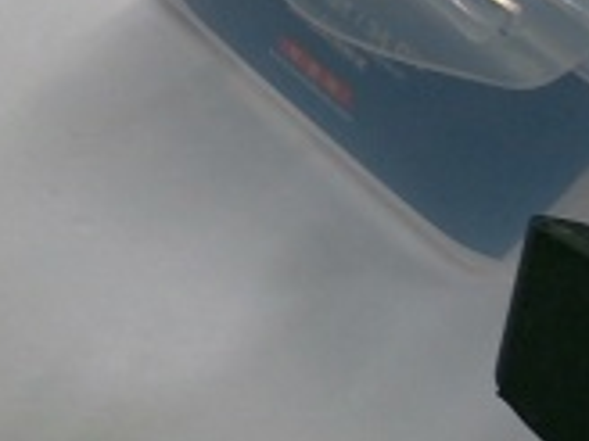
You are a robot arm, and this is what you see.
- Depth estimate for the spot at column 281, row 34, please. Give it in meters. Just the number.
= 0.165
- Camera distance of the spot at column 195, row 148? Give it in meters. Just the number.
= 0.166
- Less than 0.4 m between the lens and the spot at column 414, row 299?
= Yep
